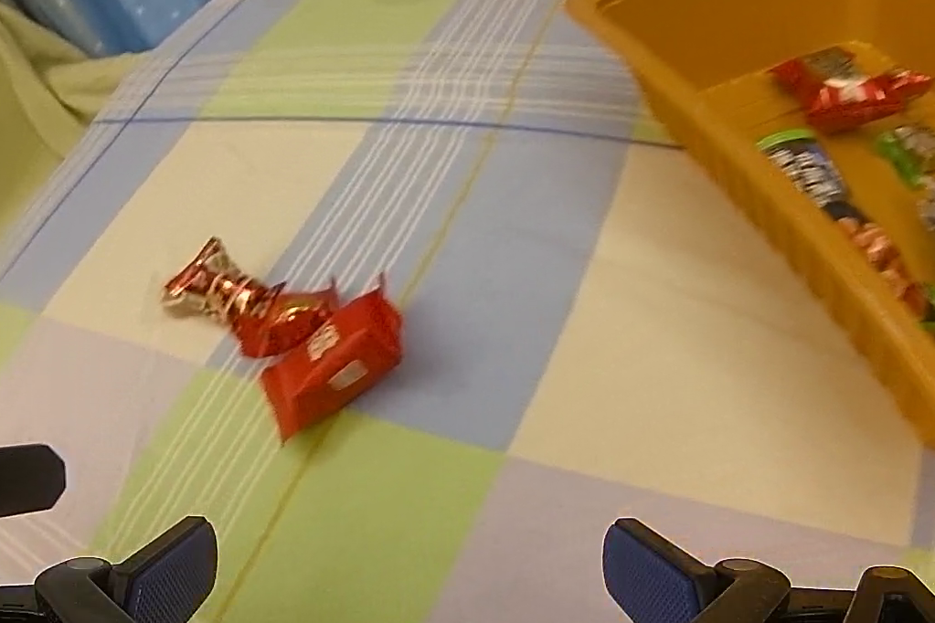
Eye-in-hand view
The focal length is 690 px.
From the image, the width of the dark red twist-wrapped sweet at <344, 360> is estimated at 3.0 cm.
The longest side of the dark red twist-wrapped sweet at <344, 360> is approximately 6.2 cm.
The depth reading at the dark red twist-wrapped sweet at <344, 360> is 25.0 cm.
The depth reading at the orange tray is 28.6 cm.
